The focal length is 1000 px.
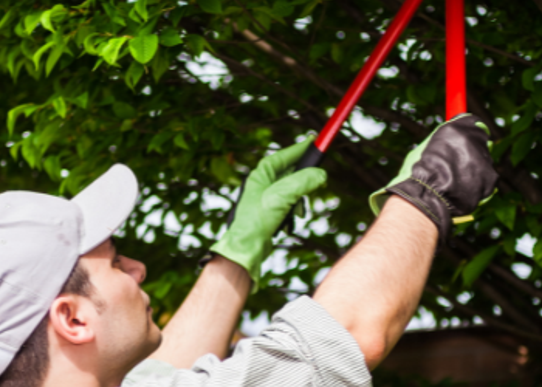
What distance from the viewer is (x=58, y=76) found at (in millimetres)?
2485

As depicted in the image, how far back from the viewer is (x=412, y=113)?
3005mm

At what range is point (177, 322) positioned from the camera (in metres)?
2.20

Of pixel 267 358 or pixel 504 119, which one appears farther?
pixel 504 119

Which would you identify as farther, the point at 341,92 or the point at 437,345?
the point at 437,345

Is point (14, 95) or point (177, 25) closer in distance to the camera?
point (177, 25)

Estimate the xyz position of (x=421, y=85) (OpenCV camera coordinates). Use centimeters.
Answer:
(38, -27, 256)

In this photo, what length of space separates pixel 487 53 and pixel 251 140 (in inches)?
25.7

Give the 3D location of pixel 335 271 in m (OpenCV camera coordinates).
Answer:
(0.10, 0.12, 1.51)

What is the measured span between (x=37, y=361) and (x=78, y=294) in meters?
0.13

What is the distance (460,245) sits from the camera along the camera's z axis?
2790 mm

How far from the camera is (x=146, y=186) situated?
3.01m

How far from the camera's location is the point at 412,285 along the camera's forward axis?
1.49m

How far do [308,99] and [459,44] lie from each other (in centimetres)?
93

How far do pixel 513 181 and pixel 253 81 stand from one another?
0.76m

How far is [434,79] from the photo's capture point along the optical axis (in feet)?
8.95

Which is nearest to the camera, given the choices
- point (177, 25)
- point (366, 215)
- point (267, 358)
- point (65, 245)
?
point (267, 358)

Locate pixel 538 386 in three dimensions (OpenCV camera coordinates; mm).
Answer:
(868, 627, 3238)

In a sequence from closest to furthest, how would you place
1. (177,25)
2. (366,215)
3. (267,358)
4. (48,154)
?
(267,358) < (177,25) < (48,154) < (366,215)

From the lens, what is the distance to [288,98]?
9.69ft

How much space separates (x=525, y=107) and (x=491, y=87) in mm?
473

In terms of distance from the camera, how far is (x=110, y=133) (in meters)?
2.50

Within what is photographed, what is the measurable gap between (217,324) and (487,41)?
0.99 meters
